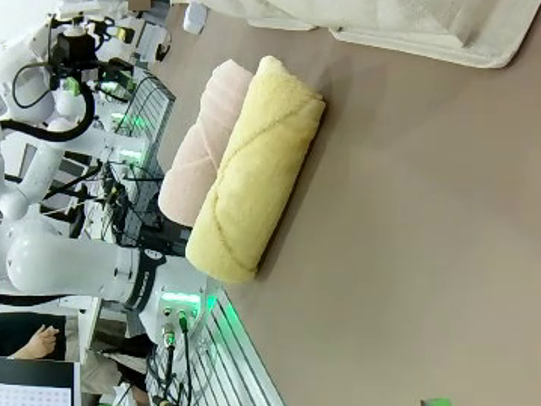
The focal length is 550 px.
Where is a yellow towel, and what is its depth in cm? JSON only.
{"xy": [278, 121], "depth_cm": 50.1}
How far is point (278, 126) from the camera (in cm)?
50.2
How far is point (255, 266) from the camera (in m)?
0.573
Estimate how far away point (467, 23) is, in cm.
31.3
